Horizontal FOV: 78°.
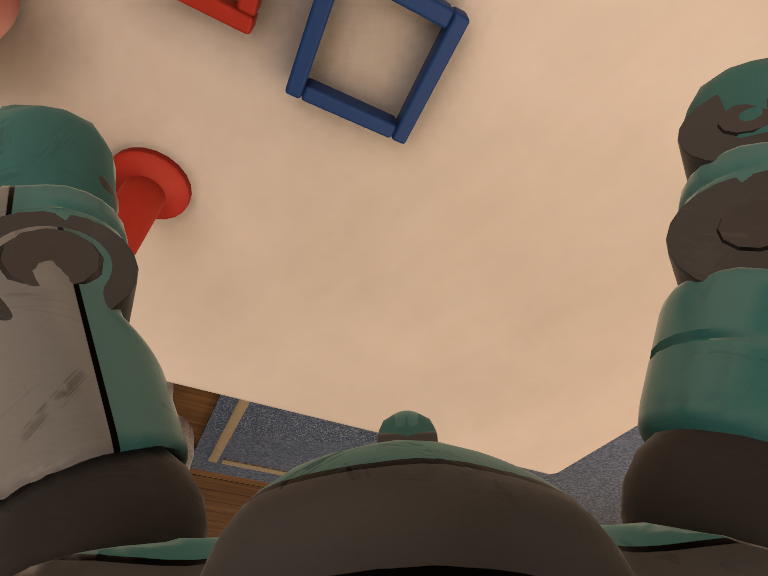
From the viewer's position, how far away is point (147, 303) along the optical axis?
1.283ft

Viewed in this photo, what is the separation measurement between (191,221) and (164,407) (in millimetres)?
295

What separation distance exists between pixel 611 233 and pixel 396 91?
19.0 cm

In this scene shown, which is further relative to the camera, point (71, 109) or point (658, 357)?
point (71, 109)

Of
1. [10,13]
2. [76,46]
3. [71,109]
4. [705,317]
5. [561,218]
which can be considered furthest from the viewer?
[561,218]

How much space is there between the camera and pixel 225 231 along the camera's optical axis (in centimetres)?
34.0

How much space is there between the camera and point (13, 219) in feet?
0.234

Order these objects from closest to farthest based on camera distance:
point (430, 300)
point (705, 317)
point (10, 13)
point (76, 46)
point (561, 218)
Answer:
point (705, 317)
point (10, 13)
point (76, 46)
point (561, 218)
point (430, 300)

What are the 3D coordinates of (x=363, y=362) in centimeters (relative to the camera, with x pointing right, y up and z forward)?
(-2.0, -7.1, 45.0)

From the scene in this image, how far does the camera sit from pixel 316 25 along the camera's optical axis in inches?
8.98

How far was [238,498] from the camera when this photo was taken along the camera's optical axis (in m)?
2.473

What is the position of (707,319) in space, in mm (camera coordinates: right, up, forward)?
(43, -4, 62)

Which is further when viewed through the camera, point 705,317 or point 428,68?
point 428,68

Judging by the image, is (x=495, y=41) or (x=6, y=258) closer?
(x=6, y=258)

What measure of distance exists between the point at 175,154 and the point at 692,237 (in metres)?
0.298

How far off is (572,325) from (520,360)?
2.43 inches

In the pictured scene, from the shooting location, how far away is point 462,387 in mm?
481

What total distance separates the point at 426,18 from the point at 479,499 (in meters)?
0.244

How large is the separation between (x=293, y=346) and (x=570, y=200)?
0.263 metres

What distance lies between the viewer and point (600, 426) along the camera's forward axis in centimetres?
53.8

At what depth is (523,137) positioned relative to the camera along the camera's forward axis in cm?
29.2

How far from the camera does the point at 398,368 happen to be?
457 millimetres

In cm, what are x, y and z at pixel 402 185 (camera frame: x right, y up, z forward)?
(1.2, 6.9, 31.5)
